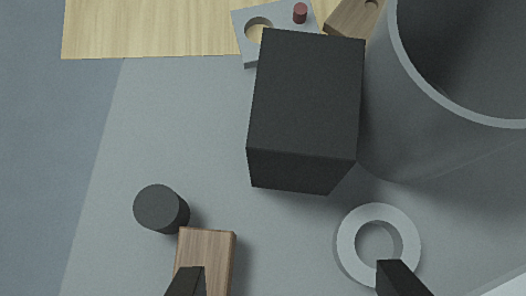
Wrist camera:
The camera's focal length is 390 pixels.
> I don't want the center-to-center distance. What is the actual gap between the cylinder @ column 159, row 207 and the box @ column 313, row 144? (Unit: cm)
4.6
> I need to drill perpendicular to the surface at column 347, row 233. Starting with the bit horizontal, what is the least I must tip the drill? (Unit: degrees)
90
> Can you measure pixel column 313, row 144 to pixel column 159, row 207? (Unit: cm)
10.7
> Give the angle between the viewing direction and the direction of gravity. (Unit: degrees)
17
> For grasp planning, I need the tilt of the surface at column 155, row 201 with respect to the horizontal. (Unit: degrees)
0
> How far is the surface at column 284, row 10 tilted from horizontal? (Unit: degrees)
0
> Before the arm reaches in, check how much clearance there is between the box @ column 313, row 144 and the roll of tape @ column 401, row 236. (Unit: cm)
1.8
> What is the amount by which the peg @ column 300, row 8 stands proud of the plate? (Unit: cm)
1.2
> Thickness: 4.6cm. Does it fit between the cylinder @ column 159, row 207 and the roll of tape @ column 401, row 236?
yes
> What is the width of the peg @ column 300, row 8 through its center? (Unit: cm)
1.1
